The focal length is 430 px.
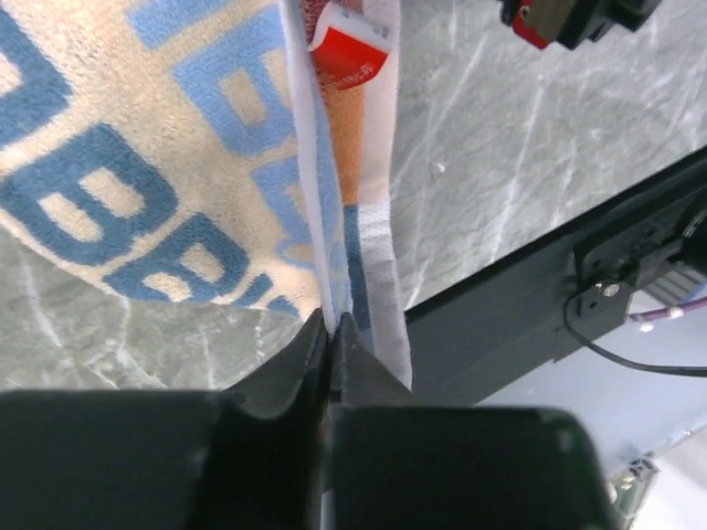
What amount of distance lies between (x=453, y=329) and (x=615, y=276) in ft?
0.390

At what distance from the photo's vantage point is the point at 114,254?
0.489 ft

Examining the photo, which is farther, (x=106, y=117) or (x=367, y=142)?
(x=367, y=142)

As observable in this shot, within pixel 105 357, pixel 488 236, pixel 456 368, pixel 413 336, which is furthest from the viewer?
pixel 456 368

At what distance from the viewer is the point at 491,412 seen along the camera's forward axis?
33 mm

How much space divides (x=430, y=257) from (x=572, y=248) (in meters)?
0.102

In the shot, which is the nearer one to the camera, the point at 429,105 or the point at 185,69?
the point at 185,69

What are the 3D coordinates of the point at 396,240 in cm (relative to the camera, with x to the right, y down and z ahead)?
(2.1, -1.3, 20.5)

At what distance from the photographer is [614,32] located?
183 mm

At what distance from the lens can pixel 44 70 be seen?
11.2cm

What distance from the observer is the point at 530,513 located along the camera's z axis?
0.096 feet

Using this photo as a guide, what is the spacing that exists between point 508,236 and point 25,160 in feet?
0.689

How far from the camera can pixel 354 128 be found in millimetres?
154

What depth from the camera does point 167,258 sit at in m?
0.157

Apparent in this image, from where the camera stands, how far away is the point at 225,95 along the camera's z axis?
5.17 inches

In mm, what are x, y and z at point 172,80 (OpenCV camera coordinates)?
(-52, -54, 124)

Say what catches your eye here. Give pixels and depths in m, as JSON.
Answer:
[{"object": "towel", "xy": [134, 166], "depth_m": 0.134}]

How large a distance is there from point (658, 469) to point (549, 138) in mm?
675
